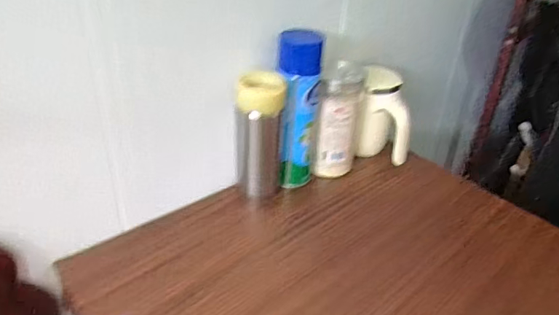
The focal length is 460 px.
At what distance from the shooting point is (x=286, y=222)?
67.2 centimetres

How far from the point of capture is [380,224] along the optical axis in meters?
0.67

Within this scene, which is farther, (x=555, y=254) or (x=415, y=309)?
(x=555, y=254)

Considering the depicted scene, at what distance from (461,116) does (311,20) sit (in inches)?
28.36

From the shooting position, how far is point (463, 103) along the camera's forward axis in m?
1.27

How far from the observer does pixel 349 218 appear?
26.62 inches

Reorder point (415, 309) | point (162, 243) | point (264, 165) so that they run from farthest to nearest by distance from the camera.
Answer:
point (264, 165) → point (162, 243) → point (415, 309)

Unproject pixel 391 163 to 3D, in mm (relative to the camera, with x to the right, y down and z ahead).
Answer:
(194, 11, 805)

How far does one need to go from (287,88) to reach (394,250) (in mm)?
267

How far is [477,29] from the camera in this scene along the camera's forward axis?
3.725 feet

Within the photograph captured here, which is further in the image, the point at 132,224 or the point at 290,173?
the point at 290,173

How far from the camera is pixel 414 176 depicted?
776 millimetres

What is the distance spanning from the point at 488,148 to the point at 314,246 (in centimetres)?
60.4

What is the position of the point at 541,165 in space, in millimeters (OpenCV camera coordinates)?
(482, 15, 850)

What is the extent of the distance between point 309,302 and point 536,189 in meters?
0.57

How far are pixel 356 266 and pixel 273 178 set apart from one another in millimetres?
189

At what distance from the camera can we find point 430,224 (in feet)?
2.20

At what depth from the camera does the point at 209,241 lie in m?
0.62

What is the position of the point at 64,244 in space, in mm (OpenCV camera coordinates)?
(-276, 112, 594)

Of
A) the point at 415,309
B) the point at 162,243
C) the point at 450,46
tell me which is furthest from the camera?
the point at 450,46

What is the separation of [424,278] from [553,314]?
6.08 inches

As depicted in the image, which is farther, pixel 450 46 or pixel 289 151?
pixel 450 46

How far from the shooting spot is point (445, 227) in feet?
2.20
